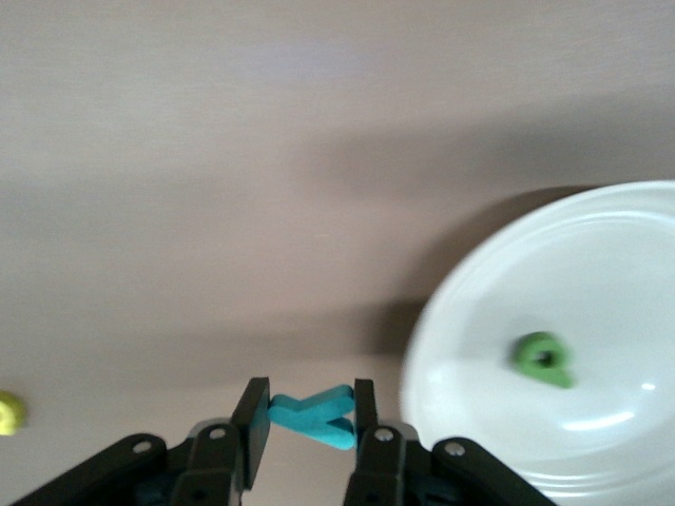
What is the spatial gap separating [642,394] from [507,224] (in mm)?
125

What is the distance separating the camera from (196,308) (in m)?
0.217

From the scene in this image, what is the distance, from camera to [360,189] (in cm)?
19.5

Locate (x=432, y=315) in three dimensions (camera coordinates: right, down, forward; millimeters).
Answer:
(42, 28, 187)

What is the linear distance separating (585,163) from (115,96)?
0.219 metres

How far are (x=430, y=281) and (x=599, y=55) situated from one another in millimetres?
124

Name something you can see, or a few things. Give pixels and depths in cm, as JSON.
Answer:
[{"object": "beige plate", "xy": [591, 264], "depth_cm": 19.6}]

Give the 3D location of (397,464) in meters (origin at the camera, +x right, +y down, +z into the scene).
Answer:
(0.014, 0.053, 0.103)

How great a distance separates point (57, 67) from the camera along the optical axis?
0.600ft

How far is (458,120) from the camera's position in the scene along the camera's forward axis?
0.602ft

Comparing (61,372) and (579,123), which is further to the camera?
(61,372)

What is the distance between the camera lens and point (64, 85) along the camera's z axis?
185 millimetres

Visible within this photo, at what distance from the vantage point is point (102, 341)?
0.742ft

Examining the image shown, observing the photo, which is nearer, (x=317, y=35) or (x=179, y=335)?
(x=317, y=35)

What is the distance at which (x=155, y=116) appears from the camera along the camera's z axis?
0.188m

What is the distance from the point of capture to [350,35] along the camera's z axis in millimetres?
175

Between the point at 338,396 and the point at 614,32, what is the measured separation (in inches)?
7.41

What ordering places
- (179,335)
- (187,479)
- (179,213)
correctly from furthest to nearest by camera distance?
(179,335), (179,213), (187,479)
